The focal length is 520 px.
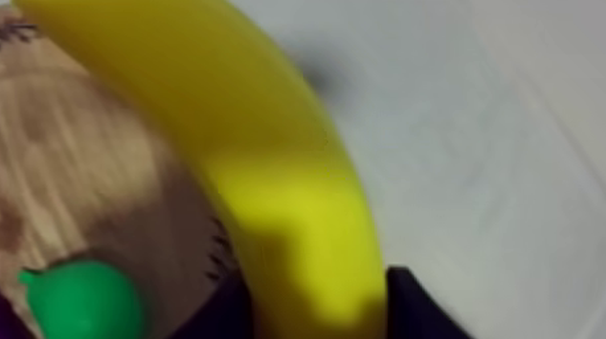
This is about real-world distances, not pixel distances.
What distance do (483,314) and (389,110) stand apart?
0.179 metres

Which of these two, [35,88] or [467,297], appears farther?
[467,297]

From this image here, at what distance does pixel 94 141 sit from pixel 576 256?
40.6 centimetres

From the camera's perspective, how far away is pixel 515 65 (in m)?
0.409

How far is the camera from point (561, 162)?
0.415m

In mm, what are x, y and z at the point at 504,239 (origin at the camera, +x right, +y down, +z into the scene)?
(163, 56, 393)

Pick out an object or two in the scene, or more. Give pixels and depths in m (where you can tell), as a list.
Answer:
- round wooden board (25, 125): 0.307 m
- yellow banana (238, 164)

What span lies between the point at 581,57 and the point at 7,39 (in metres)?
0.426

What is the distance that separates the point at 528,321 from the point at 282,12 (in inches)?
12.61

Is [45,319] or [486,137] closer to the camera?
[45,319]

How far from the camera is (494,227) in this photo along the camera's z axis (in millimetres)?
391

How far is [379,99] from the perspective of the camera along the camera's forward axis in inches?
14.69

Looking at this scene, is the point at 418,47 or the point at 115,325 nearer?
the point at 115,325

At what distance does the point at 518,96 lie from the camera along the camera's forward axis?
1.336ft

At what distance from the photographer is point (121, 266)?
12.40 inches

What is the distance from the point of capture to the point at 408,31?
38.4 cm

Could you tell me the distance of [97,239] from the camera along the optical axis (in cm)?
31.4

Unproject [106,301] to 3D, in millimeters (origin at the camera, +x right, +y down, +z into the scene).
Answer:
(-109, 71, 262)
